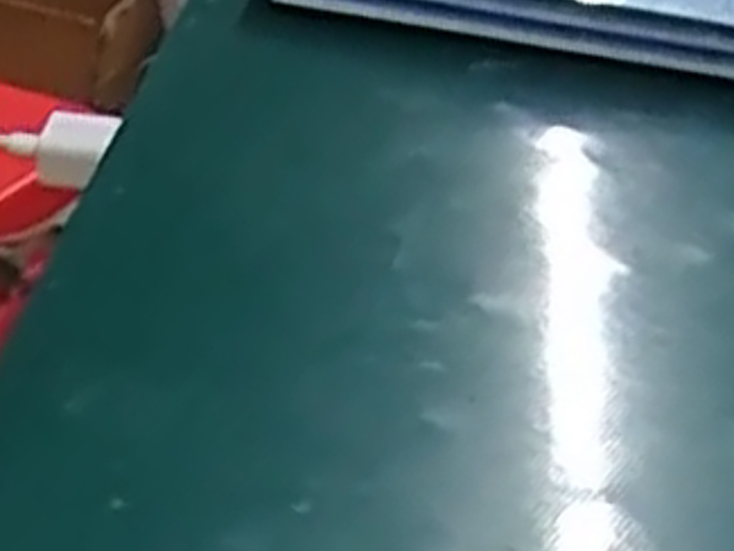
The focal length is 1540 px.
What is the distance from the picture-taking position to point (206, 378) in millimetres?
417

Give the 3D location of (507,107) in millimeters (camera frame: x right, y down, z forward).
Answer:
(54, -65, 610)

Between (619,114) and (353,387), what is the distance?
23.4cm

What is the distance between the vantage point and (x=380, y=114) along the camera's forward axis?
60.1 cm

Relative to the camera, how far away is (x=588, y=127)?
602mm

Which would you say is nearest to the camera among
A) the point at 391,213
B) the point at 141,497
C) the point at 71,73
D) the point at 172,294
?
the point at 141,497

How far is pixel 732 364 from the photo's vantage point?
0.473m

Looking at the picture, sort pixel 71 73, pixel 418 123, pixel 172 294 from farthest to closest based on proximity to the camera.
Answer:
pixel 71 73 → pixel 418 123 → pixel 172 294

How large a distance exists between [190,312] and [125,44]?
119.6cm

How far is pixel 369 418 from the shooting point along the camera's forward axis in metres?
0.411

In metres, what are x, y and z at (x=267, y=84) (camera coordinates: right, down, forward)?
(-0.038, -0.072, 0.592)

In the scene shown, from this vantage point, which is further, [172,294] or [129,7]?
[129,7]

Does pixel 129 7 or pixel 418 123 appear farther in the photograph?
pixel 129 7

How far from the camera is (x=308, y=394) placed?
1.368 ft

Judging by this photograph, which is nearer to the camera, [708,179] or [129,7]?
[708,179]

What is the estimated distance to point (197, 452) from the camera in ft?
1.273

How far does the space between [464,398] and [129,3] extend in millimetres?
1279

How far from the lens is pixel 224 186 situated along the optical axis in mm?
524

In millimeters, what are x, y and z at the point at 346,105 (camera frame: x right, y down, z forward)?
(-8, -65, 595)

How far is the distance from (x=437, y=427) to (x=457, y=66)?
10.37 inches

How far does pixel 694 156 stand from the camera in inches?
23.28

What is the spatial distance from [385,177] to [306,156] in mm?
30

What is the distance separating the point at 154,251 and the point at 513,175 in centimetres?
14.5
